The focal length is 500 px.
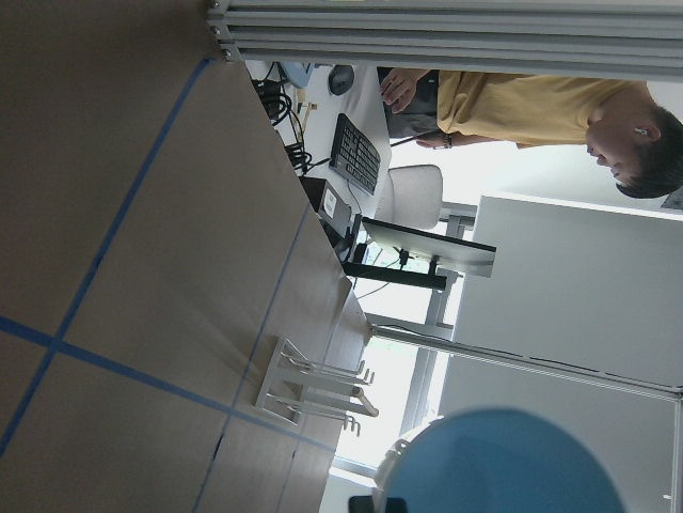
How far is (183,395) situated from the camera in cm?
64.4

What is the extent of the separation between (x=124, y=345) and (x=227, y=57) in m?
0.352

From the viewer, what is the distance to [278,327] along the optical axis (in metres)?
0.899

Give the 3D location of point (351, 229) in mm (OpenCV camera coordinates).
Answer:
(28, -87, 1433)

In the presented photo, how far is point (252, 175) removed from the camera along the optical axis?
2.340 feet

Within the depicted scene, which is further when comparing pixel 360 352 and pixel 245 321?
pixel 360 352

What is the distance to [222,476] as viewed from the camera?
0.796m

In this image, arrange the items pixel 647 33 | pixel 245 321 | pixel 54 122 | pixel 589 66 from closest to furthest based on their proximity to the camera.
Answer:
pixel 54 122 < pixel 647 33 < pixel 589 66 < pixel 245 321

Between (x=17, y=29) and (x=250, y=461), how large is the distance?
29.77 inches

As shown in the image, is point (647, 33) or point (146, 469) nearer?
point (647, 33)

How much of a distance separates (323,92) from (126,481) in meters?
0.910

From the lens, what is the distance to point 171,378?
61.2cm

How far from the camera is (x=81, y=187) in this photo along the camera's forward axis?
43.5 centimetres

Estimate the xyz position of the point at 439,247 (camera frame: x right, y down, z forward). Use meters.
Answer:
(0.235, -0.029, 1.199)

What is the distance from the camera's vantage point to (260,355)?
850 millimetres

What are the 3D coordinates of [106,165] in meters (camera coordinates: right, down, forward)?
(-0.217, -0.087, 0.457)

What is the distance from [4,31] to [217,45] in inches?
10.31

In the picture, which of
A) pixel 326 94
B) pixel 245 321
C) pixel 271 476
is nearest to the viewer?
pixel 245 321

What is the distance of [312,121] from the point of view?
113.6cm

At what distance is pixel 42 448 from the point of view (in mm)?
441

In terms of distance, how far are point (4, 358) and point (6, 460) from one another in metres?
0.090

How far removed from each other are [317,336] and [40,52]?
83.2 centimetres

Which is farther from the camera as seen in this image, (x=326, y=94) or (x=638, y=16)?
(x=326, y=94)
